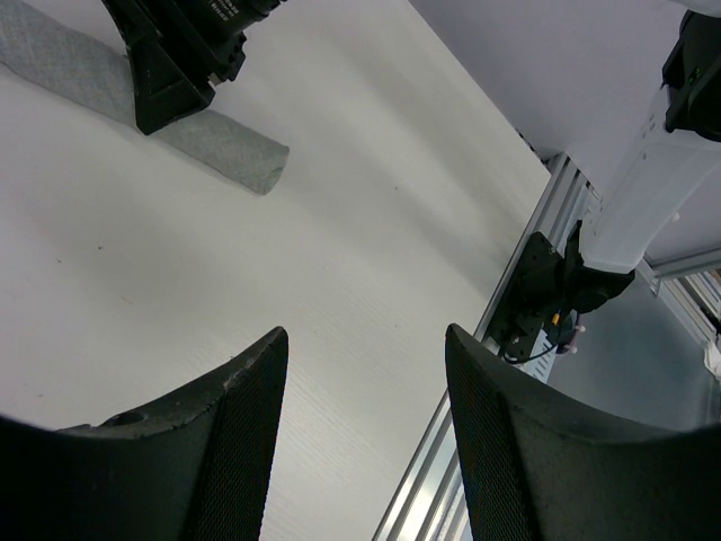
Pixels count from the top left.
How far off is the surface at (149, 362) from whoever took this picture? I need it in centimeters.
35 cm.
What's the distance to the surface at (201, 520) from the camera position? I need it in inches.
3 in.
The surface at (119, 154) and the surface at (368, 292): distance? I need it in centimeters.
27 cm.
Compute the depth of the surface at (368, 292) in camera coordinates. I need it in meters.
0.48 m.
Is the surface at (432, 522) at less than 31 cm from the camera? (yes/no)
No.
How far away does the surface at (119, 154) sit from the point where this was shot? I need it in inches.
15 in.
